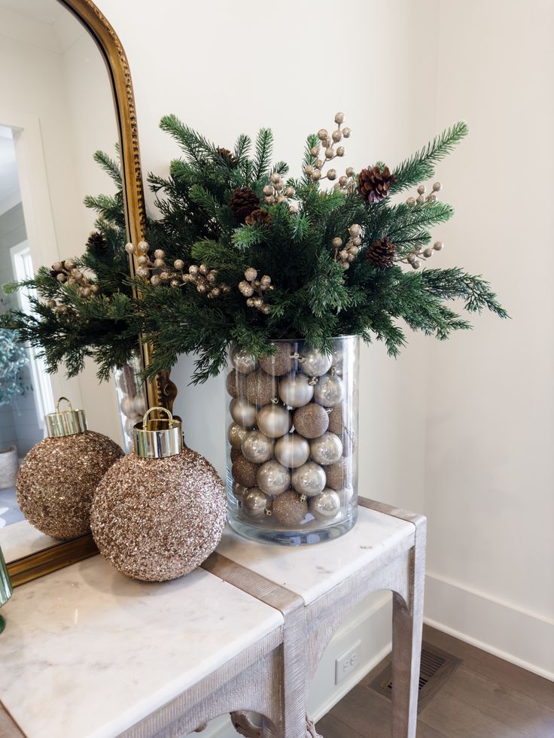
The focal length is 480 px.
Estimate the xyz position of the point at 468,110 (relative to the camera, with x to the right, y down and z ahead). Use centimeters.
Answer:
(60, -81, 151)

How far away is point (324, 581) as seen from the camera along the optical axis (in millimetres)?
695

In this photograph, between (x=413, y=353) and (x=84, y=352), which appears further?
(x=413, y=353)

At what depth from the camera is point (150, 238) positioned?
83 centimetres

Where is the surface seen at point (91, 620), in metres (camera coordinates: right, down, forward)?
(-0.24, 0.32, 0.61)

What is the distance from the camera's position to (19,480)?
0.73 meters

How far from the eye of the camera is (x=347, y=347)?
796mm

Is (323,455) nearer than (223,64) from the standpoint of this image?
Yes

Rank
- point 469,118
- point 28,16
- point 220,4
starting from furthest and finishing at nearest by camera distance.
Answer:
point 469,118 > point 220,4 > point 28,16

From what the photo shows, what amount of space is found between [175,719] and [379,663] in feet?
4.45

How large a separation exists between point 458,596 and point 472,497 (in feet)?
1.25

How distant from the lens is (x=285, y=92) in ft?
3.70

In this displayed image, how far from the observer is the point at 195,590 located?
2.23 feet

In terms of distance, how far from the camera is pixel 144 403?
2.84 ft

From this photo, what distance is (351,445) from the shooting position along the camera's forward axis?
84cm

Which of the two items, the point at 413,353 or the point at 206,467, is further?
the point at 413,353

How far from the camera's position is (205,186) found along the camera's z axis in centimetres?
79

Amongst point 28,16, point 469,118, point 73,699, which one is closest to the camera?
point 73,699

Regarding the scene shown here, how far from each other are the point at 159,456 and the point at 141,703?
0.29m

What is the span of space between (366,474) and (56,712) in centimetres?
115

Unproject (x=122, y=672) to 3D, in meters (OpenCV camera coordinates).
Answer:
(-0.17, 0.33, 0.52)

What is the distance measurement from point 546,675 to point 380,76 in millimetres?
1894

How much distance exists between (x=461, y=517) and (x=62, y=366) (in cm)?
144
